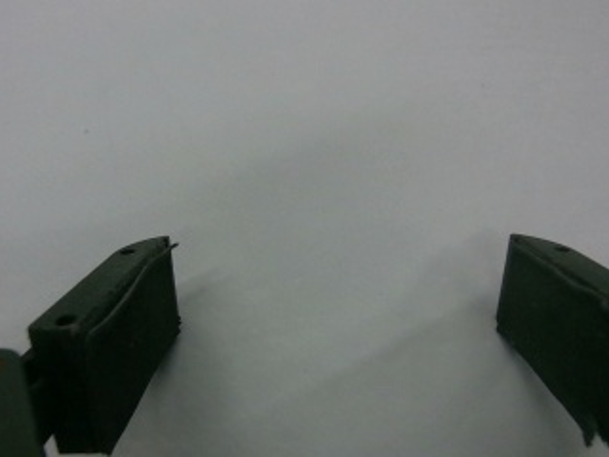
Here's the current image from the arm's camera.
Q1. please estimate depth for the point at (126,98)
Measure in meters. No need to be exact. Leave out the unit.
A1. 0.14

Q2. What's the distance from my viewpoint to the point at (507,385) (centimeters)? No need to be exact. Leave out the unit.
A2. 9

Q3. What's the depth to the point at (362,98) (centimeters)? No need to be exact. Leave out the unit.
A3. 14

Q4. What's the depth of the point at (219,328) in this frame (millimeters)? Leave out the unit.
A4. 99

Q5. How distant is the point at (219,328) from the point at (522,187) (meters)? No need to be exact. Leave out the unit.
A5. 0.09

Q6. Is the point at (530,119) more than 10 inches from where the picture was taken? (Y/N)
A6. N

